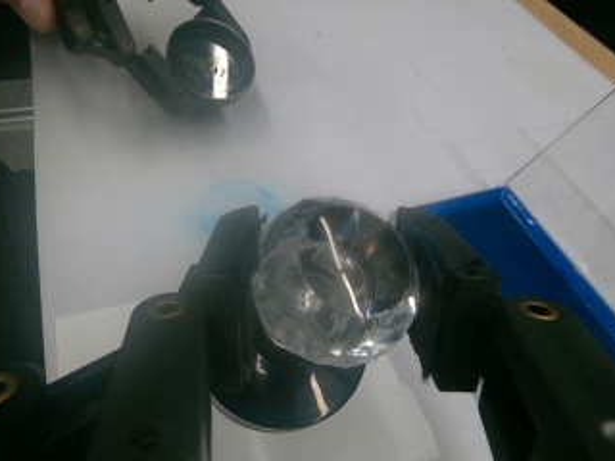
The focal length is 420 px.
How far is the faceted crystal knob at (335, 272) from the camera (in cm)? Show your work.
Actual size ≈ 3.5 cm
Endpoints: (335, 200), (335, 365)
Size in pixels = 365 − 200 = 165 px
Distance = focal length × actual size / size in pixels = 420 × 3.5 / 165 = 8.9 cm
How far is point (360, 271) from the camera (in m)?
0.088
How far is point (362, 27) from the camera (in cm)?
38.5
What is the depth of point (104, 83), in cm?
28.8
